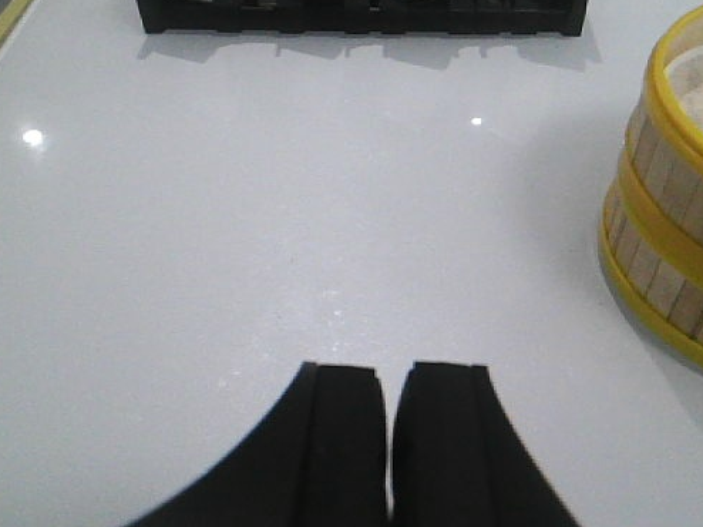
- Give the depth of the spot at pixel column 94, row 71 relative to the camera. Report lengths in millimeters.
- Approx. 619 millimeters
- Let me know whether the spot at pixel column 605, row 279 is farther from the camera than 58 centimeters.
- No
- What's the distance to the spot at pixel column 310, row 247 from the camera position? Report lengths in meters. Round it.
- Approx. 0.47 meters
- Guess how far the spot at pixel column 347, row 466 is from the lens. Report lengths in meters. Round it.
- Approx. 0.09 meters
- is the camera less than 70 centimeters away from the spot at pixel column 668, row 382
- Yes
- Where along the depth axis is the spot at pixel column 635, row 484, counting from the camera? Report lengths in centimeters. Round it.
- Approx. 35 centimeters
